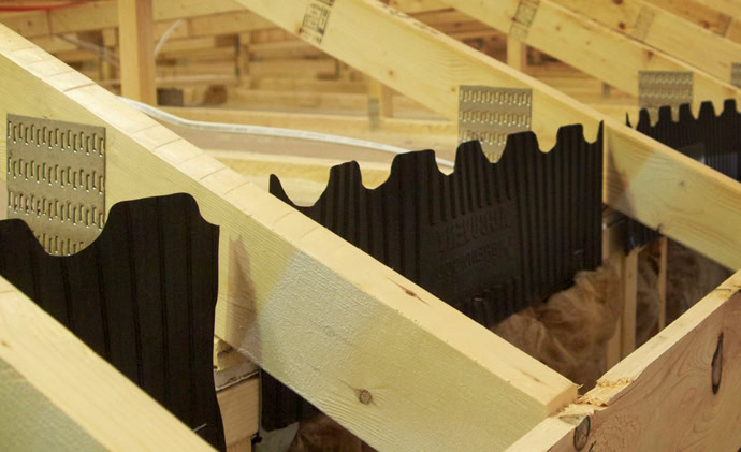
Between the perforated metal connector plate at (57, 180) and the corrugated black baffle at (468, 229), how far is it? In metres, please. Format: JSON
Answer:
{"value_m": 0.57}
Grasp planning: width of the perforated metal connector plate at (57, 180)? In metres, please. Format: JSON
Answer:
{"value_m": 0.11}
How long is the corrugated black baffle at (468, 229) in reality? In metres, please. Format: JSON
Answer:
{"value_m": 0.52}
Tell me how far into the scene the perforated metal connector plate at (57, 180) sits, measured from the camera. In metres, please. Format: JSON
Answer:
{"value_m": 1.46}
